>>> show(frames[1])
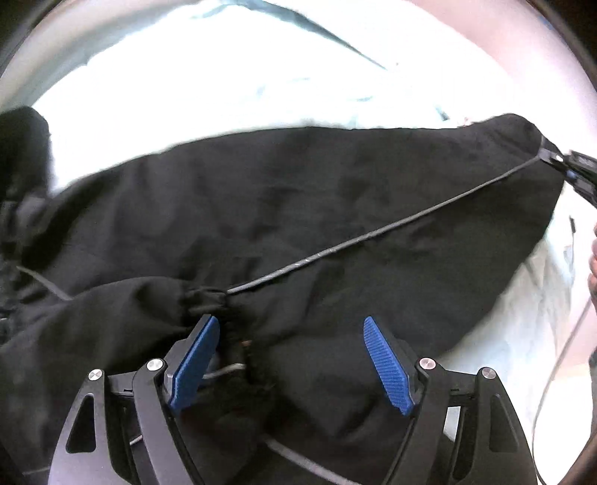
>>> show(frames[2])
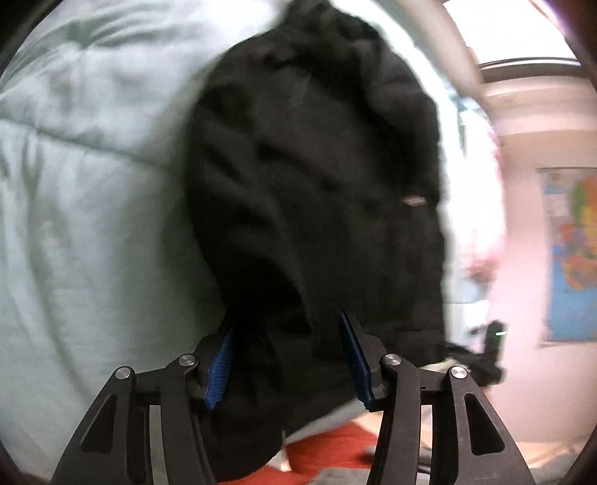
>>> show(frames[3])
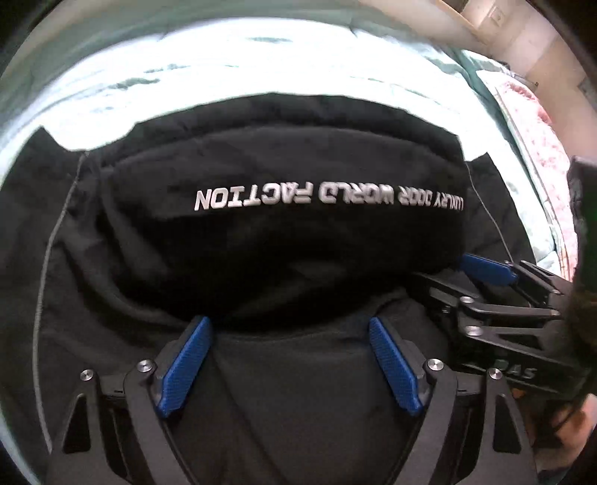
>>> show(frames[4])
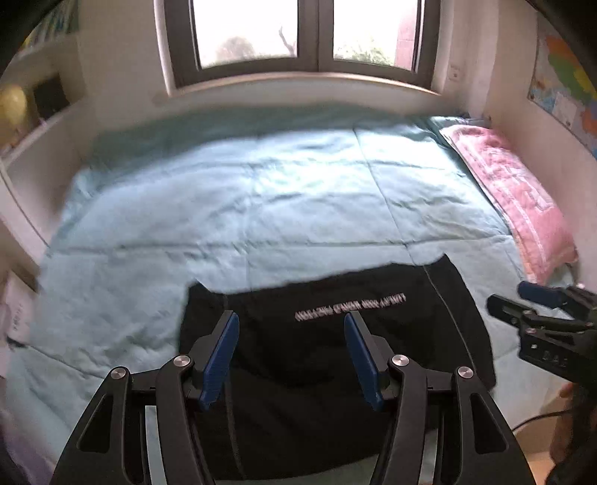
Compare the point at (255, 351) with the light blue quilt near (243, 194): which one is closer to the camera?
the point at (255, 351)
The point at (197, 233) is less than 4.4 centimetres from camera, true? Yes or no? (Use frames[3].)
no
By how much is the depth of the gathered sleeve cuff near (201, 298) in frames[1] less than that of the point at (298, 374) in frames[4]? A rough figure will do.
19 centimetres
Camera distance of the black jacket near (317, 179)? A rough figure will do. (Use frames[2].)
17 centimetres
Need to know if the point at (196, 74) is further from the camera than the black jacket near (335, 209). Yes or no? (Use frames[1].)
yes
